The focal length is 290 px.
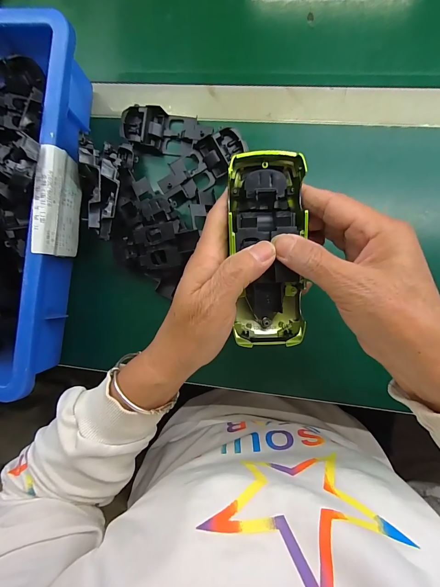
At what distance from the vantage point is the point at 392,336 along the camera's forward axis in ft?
0.525

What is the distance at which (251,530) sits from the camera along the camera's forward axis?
189mm

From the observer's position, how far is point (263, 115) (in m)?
0.321

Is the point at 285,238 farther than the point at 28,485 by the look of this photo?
No

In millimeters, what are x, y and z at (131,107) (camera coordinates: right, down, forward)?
(-99, -208, 320)

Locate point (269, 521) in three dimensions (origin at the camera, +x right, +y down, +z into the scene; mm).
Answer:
(33, 153, 193)

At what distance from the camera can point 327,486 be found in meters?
0.215

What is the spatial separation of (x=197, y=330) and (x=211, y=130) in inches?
9.61

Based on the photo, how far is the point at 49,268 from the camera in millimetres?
283

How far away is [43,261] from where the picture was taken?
0.890ft

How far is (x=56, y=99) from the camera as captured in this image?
26.8 centimetres

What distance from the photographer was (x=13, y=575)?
0.598 ft

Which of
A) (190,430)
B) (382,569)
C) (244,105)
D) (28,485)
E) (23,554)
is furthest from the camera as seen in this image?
(190,430)

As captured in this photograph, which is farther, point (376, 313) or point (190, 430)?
point (190, 430)

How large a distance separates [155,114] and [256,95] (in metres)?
0.116

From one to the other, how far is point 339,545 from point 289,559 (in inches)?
1.25

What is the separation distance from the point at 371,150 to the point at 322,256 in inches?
8.45

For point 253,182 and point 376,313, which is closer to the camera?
point 376,313

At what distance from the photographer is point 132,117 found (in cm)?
32.8

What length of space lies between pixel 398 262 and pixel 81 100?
352 millimetres

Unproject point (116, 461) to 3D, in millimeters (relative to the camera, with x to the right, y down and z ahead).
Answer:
(-90, 147, 251)

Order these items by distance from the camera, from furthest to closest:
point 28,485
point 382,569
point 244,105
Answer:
point 244,105, point 28,485, point 382,569

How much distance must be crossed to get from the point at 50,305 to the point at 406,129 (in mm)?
418
